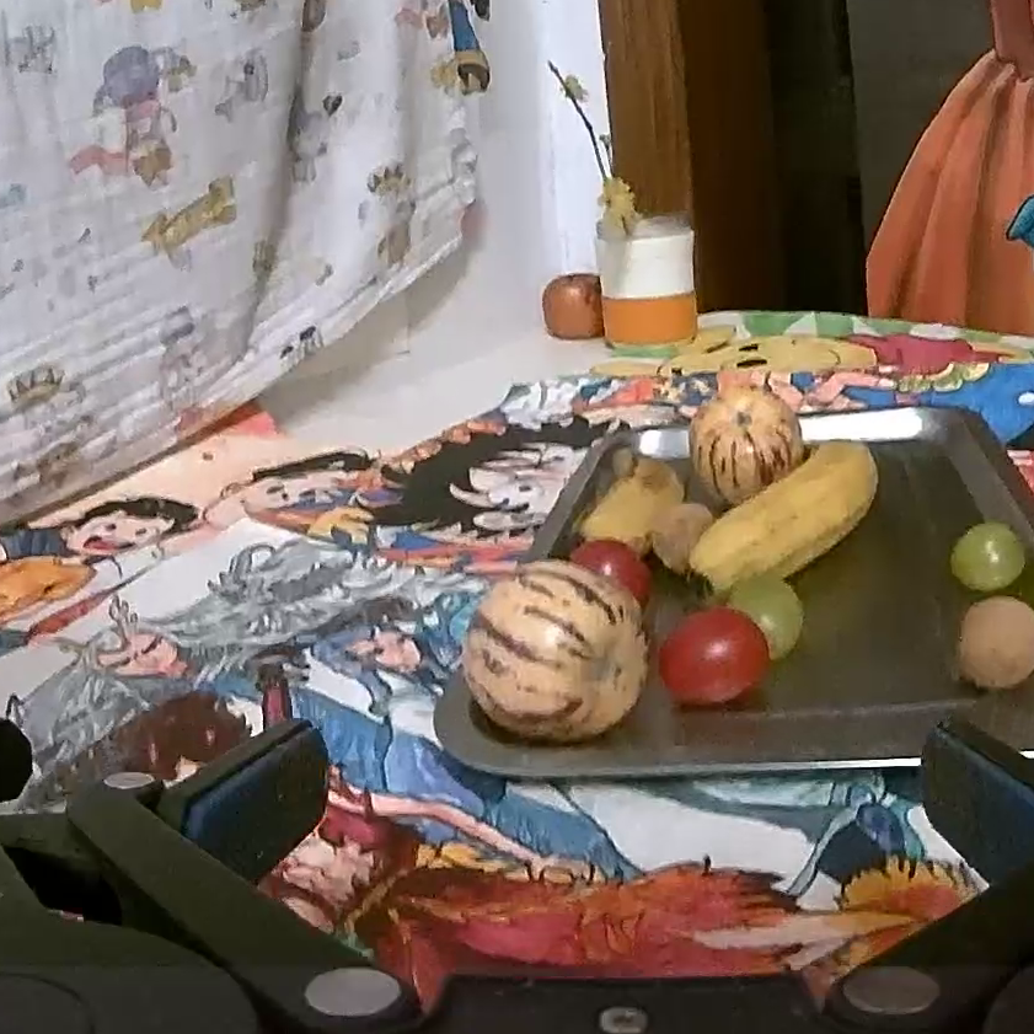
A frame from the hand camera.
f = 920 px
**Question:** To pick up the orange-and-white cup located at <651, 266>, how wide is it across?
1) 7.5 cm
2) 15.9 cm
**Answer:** 1)

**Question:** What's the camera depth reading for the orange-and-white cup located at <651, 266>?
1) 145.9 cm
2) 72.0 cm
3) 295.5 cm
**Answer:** 2)

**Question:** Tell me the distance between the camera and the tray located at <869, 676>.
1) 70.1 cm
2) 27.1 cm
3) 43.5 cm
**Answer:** 2)

